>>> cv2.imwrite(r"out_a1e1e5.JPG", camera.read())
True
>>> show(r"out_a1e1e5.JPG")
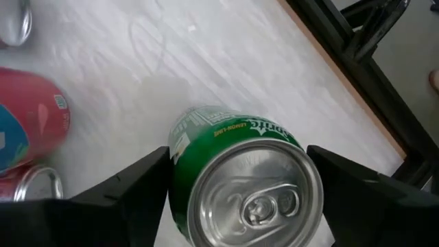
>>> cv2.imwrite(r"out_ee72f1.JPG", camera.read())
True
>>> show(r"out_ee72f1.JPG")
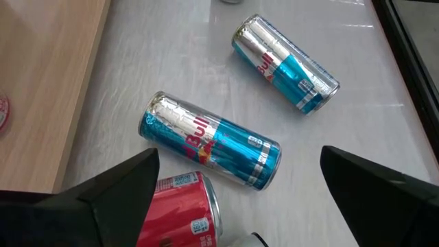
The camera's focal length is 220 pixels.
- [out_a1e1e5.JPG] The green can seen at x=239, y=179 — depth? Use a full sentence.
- Seen from the camera, the green can seen at x=239, y=179 lies at a depth of 3 inches.
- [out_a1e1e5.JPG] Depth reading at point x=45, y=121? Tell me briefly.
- In camera coordinates, point x=45, y=121 has a depth of 5 inches.
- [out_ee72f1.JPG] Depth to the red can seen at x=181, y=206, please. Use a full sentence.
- The distance between the lens and the red can seen at x=181, y=206 is 7 inches.
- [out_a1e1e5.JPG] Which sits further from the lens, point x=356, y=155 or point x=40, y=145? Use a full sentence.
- Depth comparison of point x=40, y=145 and point x=356, y=155: the farther is point x=356, y=155.
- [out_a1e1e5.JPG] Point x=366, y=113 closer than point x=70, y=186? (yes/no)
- No.
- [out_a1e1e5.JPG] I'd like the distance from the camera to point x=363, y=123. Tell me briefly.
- Measured from the camera, point x=363, y=123 is 9 inches away.
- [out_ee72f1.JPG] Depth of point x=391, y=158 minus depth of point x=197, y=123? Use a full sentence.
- Seen from the camera, point x=391, y=158 lies further off than point x=197, y=123 by about 3 inches.
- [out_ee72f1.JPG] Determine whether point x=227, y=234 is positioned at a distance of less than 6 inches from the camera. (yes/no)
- No.
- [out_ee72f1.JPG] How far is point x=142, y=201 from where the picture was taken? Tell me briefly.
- In camera coordinates, point x=142, y=201 has a depth of 3 inches.
